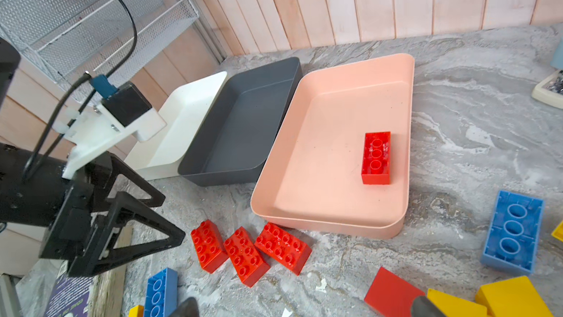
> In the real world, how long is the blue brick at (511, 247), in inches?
3 in end to end.
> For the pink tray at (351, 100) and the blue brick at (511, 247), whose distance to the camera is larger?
Farther: the pink tray
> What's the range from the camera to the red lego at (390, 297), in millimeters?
I'd say 200 mm.
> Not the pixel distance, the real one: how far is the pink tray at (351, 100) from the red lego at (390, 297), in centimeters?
Roughly 29 cm.
